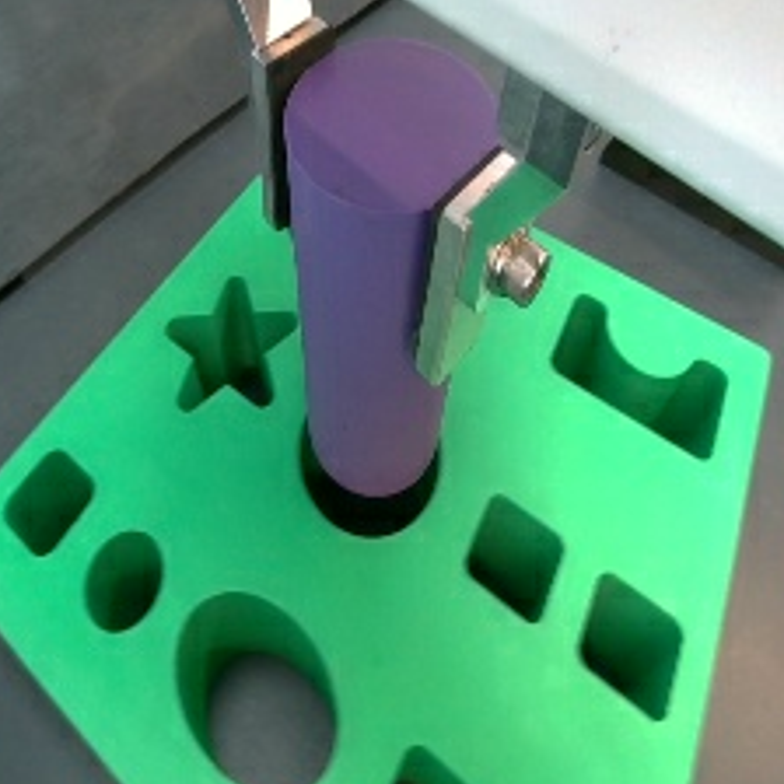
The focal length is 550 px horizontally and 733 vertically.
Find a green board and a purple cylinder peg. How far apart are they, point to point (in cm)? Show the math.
Green board: at (540, 642), depth ≈ 17.0 cm
Purple cylinder peg: at (379, 134), depth ≈ 12.9 cm
Gap across the image ≈ 11.8 cm
Depth gap = 17.0 - 12.9 = 4.1 cm
Total distance = √(gap across the image² + depth gap²) = √(11.8² + 4.1²) = 12.5 cm
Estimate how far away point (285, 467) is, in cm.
20.1
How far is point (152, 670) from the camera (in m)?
0.170
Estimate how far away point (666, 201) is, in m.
0.336
